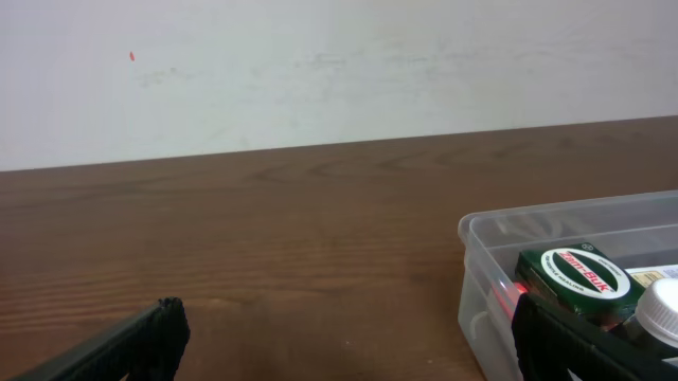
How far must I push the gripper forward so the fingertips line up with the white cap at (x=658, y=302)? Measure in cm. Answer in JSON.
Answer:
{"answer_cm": 5.2}
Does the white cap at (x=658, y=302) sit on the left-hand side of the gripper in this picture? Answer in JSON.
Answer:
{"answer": false}
